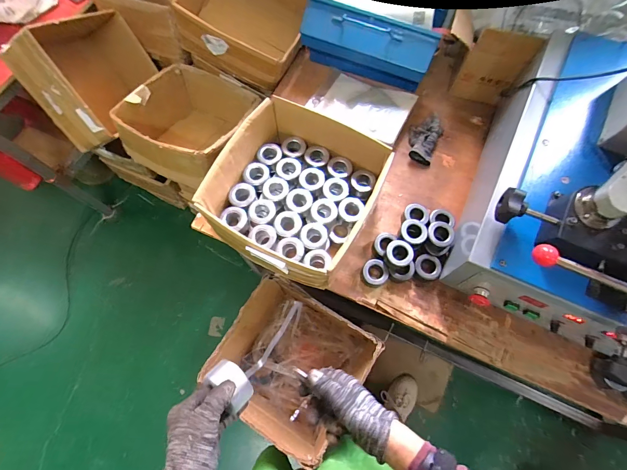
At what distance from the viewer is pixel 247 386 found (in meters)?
0.421

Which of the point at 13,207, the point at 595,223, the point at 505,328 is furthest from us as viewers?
the point at 13,207

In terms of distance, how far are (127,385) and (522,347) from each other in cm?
134.6

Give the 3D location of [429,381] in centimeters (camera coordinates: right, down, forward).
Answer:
(44.4, 56.2, 121.7)

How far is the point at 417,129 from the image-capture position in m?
0.860

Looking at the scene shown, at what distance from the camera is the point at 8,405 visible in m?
1.233

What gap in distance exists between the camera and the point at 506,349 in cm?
70.4

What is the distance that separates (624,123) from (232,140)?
2.414 feet

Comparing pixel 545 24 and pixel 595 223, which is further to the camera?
pixel 545 24

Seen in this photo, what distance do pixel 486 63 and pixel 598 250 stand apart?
0.534m

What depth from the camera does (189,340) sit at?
1306mm

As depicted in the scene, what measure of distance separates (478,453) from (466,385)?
8.94 inches

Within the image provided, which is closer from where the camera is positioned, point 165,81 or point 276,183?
point 276,183

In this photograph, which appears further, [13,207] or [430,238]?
[13,207]

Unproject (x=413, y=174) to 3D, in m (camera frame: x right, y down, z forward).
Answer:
(0.271, -0.163, 0.858)

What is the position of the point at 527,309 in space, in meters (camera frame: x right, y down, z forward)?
(0.438, 0.154, 0.652)

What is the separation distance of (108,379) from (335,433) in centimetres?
123.5

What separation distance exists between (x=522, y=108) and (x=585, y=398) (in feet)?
2.022

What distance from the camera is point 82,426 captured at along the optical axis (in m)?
1.206

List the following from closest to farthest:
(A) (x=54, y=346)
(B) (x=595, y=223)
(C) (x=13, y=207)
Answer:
(B) (x=595, y=223), (A) (x=54, y=346), (C) (x=13, y=207)

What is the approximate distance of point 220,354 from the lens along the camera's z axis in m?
0.709

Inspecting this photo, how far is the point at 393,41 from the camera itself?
2.573 feet

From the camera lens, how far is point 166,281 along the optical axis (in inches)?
53.86
